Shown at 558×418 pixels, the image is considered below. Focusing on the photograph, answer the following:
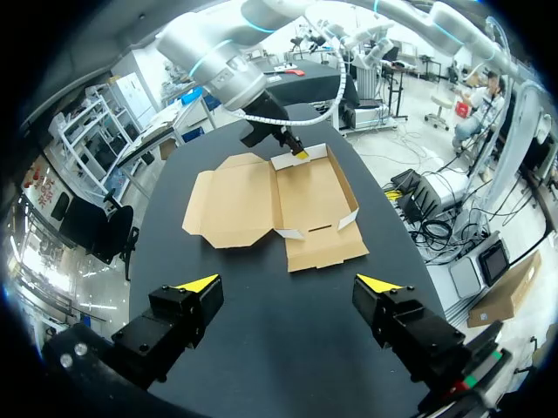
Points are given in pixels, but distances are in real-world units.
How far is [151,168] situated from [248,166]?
9.719ft

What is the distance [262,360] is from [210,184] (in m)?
0.368

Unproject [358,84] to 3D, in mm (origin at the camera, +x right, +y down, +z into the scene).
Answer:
(755, -1393, 1460)

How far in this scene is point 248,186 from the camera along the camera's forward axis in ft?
1.237

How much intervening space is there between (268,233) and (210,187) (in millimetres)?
165

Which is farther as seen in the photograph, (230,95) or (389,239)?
(389,239)

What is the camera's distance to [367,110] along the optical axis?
1.426 meters

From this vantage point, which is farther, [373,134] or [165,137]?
[373,134]

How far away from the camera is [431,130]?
158.0cm

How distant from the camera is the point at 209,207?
34.3 cm

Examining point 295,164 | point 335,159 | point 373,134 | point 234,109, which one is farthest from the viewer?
point 373,134

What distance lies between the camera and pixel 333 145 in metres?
0.482

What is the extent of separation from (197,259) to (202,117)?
3553 mm

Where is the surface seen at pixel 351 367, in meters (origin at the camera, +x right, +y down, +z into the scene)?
(0.099, 0.233, 0.197)

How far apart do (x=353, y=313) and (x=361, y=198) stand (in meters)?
0.232

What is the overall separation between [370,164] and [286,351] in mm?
1532

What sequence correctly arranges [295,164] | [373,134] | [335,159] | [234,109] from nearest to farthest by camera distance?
[234,109] → [335,159] → [295,164] → [373,134]

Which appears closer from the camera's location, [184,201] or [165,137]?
[184,201]

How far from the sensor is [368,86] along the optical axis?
1.413 m

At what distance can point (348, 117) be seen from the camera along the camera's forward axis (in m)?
1.545

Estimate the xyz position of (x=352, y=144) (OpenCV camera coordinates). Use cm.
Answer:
(62.9, -68.1, 159.6)

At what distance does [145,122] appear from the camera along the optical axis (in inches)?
95.31

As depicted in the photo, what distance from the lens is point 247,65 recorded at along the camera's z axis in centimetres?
23.0
